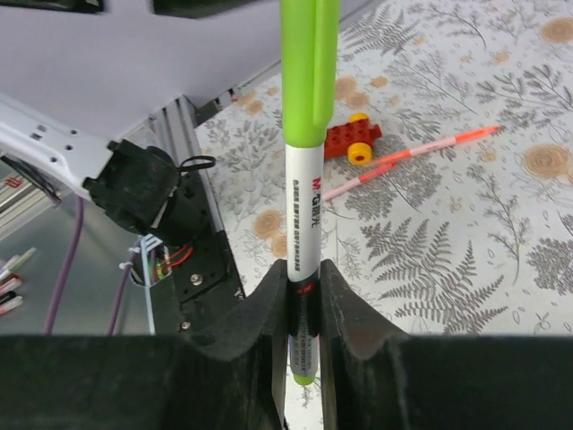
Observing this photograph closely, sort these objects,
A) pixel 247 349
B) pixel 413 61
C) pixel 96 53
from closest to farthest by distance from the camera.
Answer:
1. pixel 247 349
2. pixel 413 61
3. pixel 96 53

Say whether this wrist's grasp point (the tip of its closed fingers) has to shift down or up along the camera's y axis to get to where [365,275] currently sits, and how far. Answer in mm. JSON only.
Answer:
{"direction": "down", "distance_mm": 41}

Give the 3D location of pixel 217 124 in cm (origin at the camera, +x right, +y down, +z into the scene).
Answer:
(-11.1, -14.5, 62.8)

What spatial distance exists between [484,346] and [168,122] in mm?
719

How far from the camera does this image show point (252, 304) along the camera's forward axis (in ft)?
0.32

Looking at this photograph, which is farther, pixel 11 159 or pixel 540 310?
pixel 11 159

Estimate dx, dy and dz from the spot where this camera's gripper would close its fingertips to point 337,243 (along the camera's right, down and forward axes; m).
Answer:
(0.049, 0.011, 0.269)

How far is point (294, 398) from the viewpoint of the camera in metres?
0.36

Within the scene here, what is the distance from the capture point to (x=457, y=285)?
340 mm

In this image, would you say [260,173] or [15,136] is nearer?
[15,136]

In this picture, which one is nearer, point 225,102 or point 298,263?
point 298,263

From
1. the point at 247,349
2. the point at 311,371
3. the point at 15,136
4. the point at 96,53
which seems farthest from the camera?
the point at 96,53

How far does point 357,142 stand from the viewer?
44.2 centimetres

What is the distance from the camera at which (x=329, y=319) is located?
89 millimetres

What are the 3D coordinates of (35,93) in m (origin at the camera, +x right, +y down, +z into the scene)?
(-0.403, -0.195, 0.640)

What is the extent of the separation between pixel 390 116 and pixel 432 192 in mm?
126

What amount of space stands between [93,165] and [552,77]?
1.609 feet

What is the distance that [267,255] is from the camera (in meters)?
0.45

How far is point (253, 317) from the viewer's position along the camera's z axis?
89 mm

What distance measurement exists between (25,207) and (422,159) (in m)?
0.75

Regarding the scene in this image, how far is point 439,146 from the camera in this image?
0.41 metres

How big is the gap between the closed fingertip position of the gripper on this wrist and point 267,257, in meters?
0.30

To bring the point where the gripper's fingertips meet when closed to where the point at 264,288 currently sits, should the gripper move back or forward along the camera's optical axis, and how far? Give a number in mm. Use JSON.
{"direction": "back", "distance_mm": 40}

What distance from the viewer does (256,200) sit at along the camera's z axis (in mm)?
503

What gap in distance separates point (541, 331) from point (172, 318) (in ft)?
1.25

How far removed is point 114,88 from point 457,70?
547 millimetres

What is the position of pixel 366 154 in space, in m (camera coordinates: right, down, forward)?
(0.091, -0.069, 0.438)
